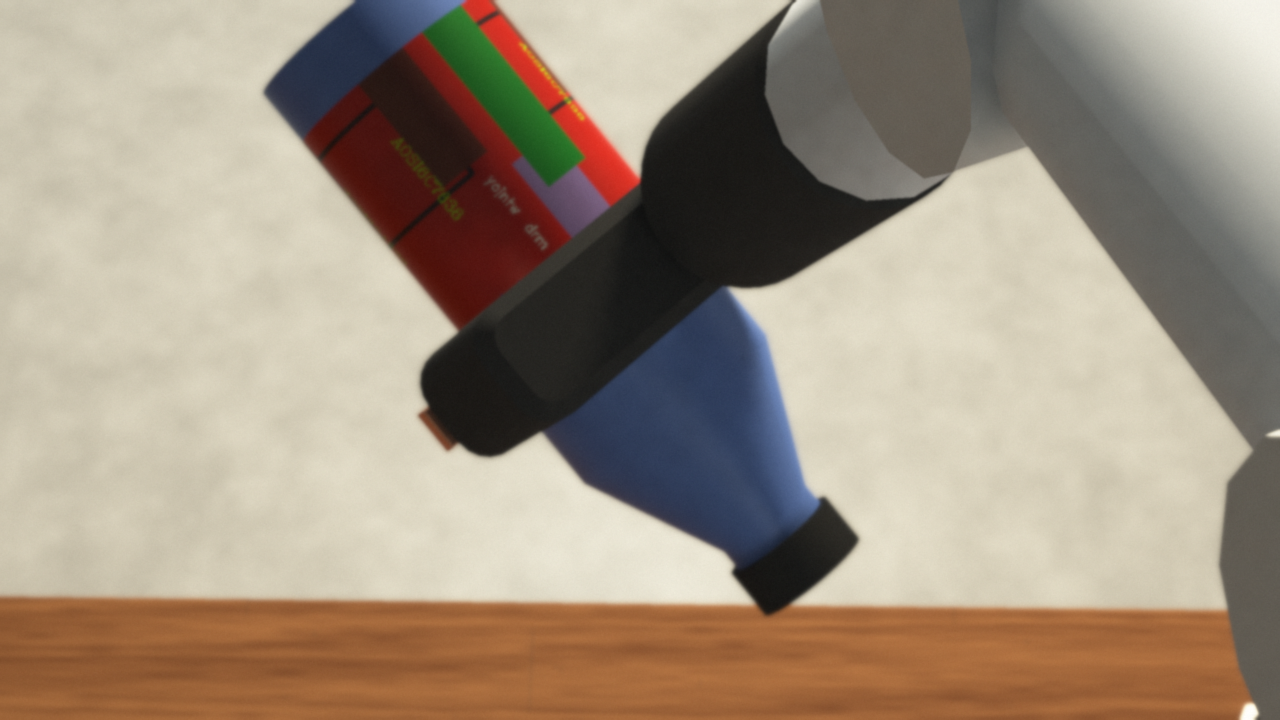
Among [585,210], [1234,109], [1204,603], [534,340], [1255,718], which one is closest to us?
[1234,109]

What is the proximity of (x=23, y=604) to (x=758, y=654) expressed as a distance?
0.25 meters

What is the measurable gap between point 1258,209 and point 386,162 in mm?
325

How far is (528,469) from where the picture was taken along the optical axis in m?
1.94

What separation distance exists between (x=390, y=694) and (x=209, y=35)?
4.869 ft

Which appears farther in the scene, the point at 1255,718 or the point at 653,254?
the point at 1255,718

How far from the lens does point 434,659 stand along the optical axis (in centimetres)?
83.9

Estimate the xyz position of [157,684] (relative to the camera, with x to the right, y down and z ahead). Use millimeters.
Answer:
(-162, 109, 833)

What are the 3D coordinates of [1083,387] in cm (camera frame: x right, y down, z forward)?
(35.5, 2.2, 198.7)

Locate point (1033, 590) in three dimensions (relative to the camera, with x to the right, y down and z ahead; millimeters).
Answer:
(296, 174, 1870)

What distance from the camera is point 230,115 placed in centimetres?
216.7

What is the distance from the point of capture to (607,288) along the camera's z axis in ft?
1.61

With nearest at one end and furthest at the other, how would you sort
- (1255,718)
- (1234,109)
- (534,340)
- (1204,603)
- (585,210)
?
1. (1234,109)
2. (534,340)
3. (585,210)
4. (1255,718)
5. (1204,603)

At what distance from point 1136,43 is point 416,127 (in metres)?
0.28

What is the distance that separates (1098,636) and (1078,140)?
21.77 inches

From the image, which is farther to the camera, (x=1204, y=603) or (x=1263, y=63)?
(x=1204, y=603)

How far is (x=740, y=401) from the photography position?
0.58 meters

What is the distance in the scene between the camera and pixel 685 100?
1.565 ft

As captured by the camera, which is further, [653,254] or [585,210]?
[585,210]

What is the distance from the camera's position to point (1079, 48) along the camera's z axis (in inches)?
12.53

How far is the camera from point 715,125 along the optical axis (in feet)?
1.48

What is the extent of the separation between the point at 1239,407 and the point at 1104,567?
1.64 meters

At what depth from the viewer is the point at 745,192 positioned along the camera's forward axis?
449 mm
